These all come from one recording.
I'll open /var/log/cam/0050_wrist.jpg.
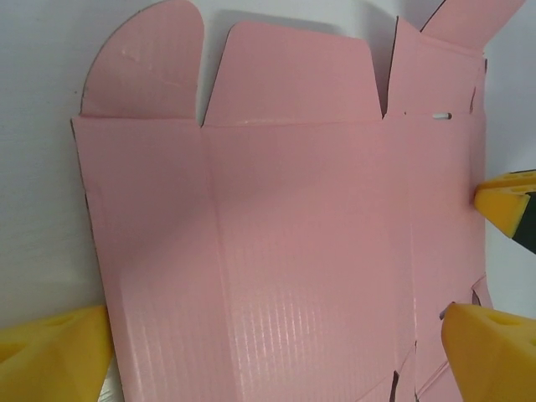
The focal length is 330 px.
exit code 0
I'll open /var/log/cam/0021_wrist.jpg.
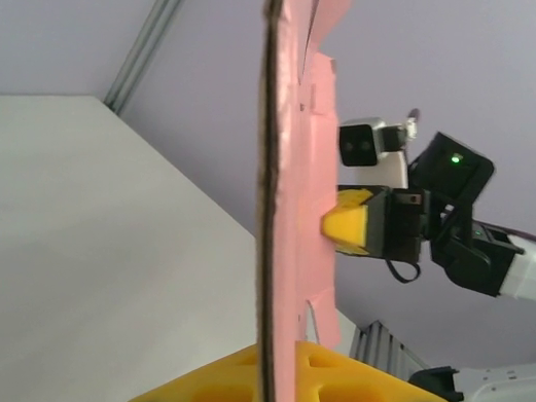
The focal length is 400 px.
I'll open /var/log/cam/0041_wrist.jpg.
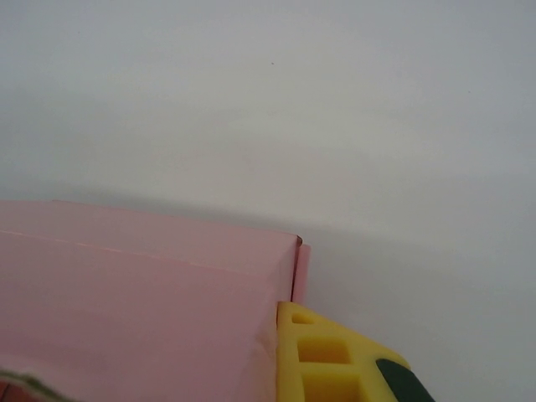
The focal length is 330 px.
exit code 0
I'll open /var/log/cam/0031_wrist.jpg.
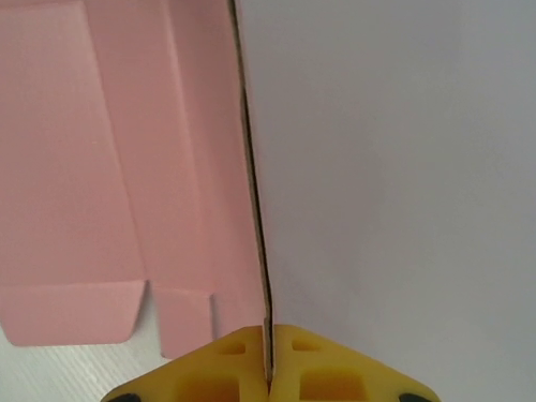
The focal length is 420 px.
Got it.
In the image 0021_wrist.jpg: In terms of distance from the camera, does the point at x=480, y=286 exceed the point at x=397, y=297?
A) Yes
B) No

B)

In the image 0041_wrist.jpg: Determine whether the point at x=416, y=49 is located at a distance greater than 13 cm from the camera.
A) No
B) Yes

B)

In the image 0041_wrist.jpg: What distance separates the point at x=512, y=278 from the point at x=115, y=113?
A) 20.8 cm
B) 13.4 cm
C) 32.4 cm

C)

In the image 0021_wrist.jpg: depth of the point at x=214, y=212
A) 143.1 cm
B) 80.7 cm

B)

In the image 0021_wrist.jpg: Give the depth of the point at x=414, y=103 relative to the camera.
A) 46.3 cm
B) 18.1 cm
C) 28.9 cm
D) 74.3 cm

D)

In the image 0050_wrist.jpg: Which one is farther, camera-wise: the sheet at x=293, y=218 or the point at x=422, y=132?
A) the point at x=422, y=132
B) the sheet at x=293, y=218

A)

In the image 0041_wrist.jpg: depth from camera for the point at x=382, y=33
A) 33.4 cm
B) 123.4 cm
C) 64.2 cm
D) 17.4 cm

A)

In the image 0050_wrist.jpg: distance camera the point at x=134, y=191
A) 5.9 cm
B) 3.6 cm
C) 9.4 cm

C)

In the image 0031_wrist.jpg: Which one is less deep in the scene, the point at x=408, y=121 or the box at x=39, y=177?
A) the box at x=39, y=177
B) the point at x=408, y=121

A)

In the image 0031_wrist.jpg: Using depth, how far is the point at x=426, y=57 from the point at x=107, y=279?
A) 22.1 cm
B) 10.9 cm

A)

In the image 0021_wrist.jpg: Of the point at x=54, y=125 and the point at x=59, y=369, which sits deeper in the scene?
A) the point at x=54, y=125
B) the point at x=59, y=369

A)

